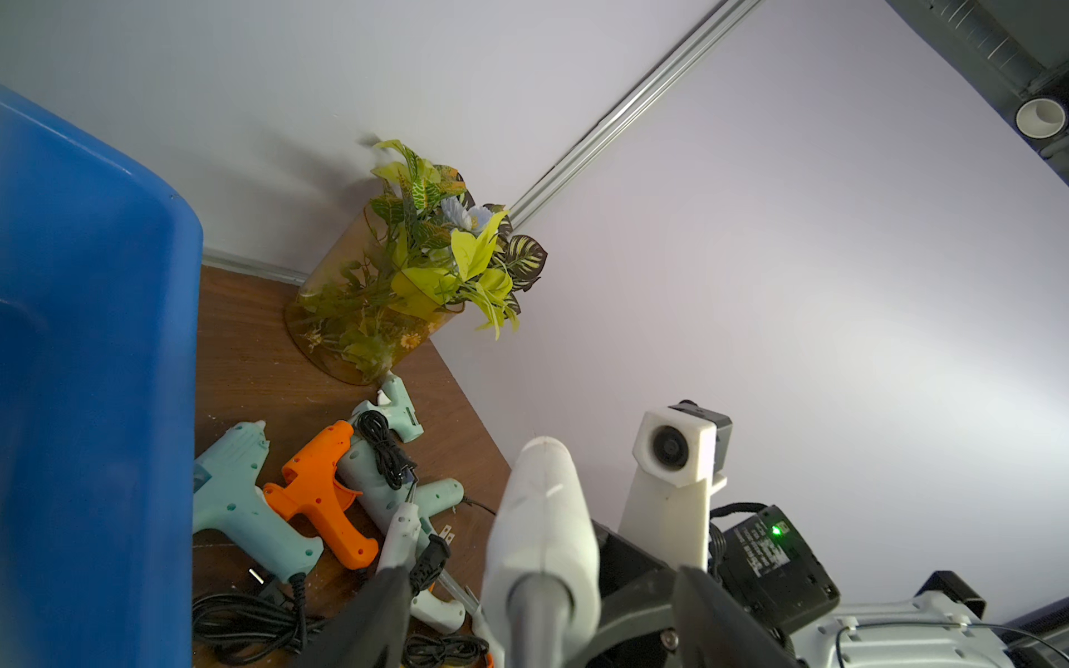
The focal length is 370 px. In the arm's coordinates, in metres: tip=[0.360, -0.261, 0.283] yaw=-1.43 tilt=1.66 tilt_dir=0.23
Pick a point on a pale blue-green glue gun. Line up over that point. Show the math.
Pale blue-green glue gun: pixel (231, 509)
Going straight down, the gripper lands at: (535, 574)
Gap right in the picture ≈ -0.070 m
Gap up in the picture ≈ 0.149 m
Picture right, in the arm's axes = (cos(yaw), sin(yaw)) = (cos(-1.43), sin(-1.43)) = (0.140, -0.990)
Picture up, in the arm's axes = (-sin(yaw), cos(yaw)) = (0.990, 0.140)
Move = gap right · picture right + gap up · picture up = -0.070 · (0.140, -0.990) + 0.149 · (0.990, 0.140) = (0.138, 0.090) m
Goal = tip + move = (0.360, -0.261) + (0.138, 0.090) = (0.498, -0.171) m
Distance to move = √(0.138² + 0.090²) = 0.165 m
Lined up to begin with (within 0.02 m)? 0.165 ≥ 0.02, so no
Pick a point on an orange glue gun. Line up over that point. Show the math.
Orange glue gun: pixel (313, 495)
Going straight down, the gripper lands at: (535, 574)
Gap right in the picture ≈ -0.031 m
Gap up in the picture ≈ 0.199 m
Picture right, in the arm's axes = (cos(yaw), sin(yaw)) = (cos(-1.43), sin(-1.43)) = (0.140, -0.990)
Picture up, in the arm's axes = (-sin(yaw), cos(yaw)) = (0.990, 0.140)
Move = gap right · picture right + gap up · picture up = -0.031 · (0.140, -0.990) + 0.199 · (0.990, 0.140) = (0.193, 0.059) m
Goal = tip + move = (0.360, -0.261) + (0.193, 0.059) = (0.553, -0.202) m
Distance to move = √(0.193² + 0.059²) = 0.202 m
Lined up to begin with (within 0.02 m)? 0.202 ≥ 0.02, so no
